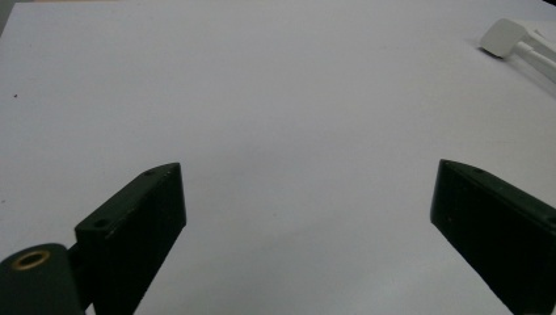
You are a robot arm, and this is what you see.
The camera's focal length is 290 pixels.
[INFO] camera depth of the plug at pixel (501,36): 33.3 centimeters
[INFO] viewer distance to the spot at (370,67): 29.5 centimeters
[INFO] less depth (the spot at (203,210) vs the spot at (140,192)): the spot at (140,192)
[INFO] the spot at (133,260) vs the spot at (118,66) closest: the spot at (133,260)
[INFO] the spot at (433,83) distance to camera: 28.8 centimeters
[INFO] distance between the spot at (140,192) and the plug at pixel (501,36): 42.4 centimeters
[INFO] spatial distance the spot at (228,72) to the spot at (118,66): 9.7 centimeters
